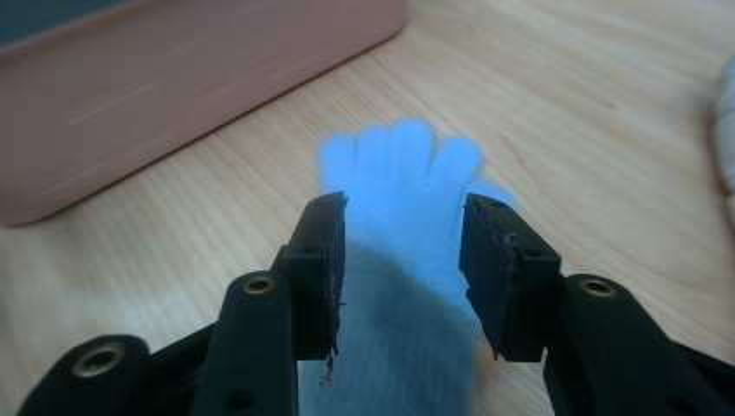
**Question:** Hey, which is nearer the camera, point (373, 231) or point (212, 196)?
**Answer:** Point (373, 231)

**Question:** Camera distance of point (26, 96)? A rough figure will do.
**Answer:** 13 centimetres

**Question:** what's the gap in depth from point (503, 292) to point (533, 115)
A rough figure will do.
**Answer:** 12 centimetres

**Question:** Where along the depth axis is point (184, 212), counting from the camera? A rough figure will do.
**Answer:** 17 centimetres

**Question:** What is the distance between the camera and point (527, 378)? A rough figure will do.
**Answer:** 13 centimetres

